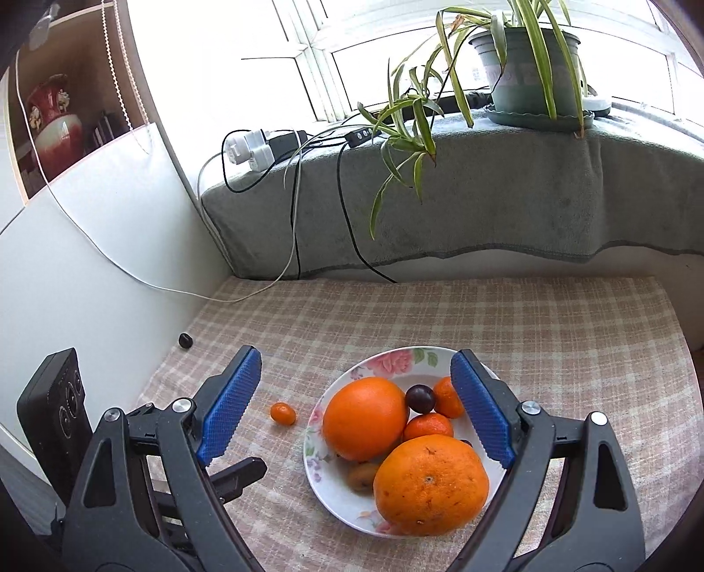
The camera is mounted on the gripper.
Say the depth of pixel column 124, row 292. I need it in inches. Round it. ~14 in
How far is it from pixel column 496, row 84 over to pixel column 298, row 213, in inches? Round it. ~13 in
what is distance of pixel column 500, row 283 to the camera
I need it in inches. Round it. ~13 in
